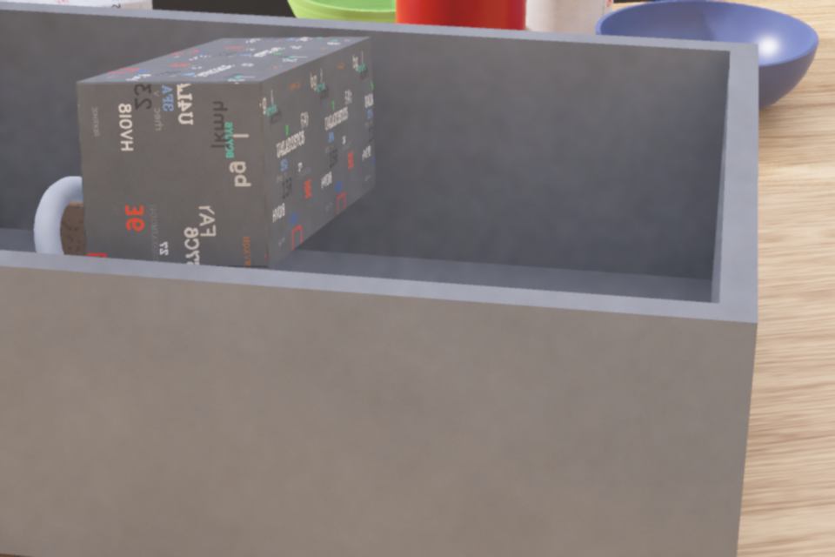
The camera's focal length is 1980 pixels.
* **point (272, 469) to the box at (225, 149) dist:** 0.116 meters
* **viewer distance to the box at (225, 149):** 0.710 meters
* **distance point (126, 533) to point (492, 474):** 0.141 meters
